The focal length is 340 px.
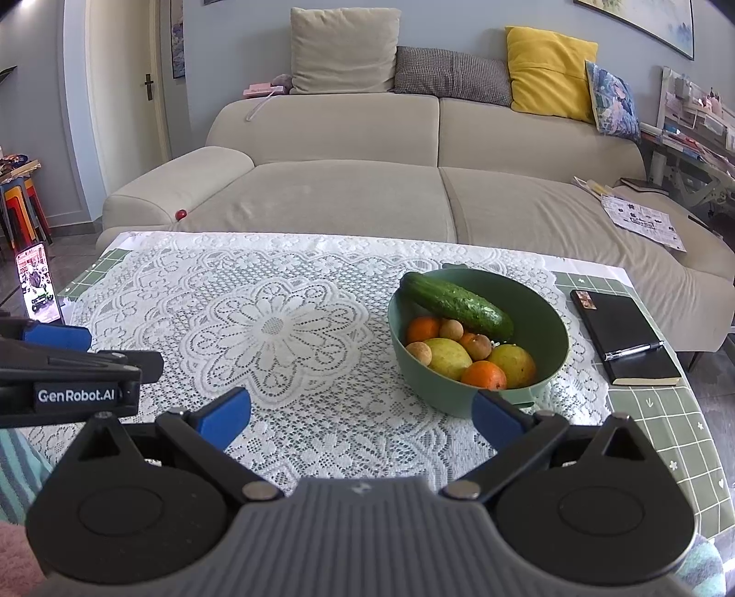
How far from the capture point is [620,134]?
1.04 metres

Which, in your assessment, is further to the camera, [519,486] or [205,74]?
[205,74]

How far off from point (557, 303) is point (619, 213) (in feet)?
2.19

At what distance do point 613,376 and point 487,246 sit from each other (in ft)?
1.36

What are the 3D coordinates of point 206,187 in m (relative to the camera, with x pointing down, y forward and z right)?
(-0.405, 1.012, -0.516)

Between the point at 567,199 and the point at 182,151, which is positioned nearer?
the point at 567,199

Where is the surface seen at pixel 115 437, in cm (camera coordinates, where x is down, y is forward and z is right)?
(3.1, 6.4, -6.0)

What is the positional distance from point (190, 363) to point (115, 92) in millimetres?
2739

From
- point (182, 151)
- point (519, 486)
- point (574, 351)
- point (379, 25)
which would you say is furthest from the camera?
point (182, 151)

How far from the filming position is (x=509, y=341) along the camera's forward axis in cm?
41.9

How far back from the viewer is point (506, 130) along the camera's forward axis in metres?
1.15

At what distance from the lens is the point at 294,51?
1156 mm

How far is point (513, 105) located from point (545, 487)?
150.2 cm

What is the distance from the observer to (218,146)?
130.3 cm

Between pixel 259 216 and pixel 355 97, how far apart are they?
2.579ft

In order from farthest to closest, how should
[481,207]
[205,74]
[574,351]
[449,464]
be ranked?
[205,74]
[481,207]
[574,351]
[449,464]

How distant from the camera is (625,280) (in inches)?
22.97

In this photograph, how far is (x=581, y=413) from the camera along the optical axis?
333 millimetres

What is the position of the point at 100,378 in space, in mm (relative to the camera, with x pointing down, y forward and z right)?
(24, 93, -91)

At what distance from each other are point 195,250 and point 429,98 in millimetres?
1084

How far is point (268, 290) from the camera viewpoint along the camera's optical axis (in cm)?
53.7

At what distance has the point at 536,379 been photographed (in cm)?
32.7

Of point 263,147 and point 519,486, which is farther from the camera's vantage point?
point 263,147
